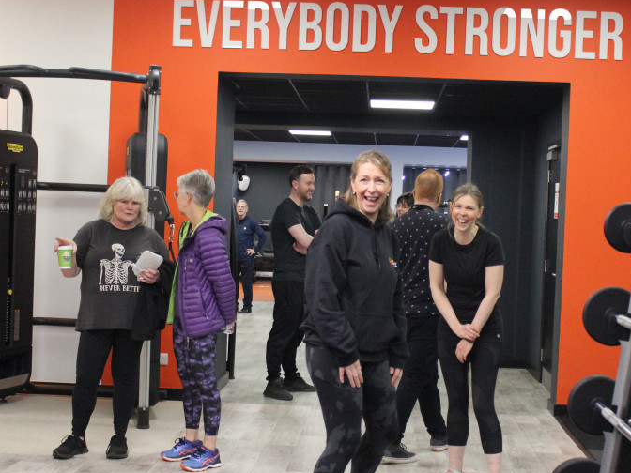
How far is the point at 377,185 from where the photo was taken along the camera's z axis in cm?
260

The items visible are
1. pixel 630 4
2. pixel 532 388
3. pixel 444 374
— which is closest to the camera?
pixel 444 374

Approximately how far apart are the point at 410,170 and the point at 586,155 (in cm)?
990

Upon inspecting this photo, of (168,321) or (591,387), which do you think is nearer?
(591,387)

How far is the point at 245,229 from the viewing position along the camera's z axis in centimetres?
983

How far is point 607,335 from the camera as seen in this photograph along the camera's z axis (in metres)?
2.16

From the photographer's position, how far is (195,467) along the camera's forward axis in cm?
363

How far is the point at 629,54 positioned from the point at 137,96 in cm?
337

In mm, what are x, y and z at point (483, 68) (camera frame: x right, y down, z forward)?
(1145, -1150, 4986)

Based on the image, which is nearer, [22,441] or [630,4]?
[22,441]

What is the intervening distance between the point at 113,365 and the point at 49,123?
210cm

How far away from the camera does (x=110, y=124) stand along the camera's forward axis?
5.13 m

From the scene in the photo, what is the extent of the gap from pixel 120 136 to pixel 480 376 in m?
3.12

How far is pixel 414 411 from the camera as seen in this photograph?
5044 mm

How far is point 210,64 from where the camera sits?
5098mm

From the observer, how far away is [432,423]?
4.13 m

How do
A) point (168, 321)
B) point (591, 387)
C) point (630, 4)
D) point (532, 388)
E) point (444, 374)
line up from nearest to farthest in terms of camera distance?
point (591, 387) → point (444, 374) → point (168, 321) → point (630, 4) → point (532, 388)

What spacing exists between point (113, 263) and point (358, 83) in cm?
323

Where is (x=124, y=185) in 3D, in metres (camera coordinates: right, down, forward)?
(-0.95, -0.25, 3.72)

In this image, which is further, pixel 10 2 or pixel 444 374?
pixel 10 2

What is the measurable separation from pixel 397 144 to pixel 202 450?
11140 millimetres

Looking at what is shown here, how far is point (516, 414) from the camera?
493cm

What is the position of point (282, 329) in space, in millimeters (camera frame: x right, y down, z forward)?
(-237, 668, 5255)
